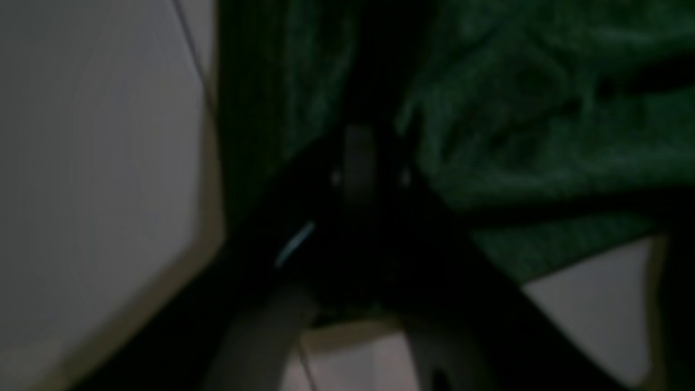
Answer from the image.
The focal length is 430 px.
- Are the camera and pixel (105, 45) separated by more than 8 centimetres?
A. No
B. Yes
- B
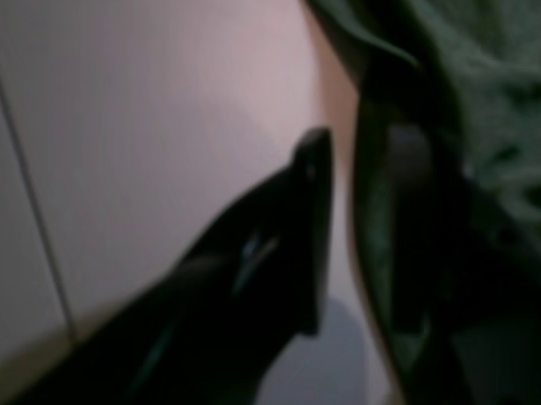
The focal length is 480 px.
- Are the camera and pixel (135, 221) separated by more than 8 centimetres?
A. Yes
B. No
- A
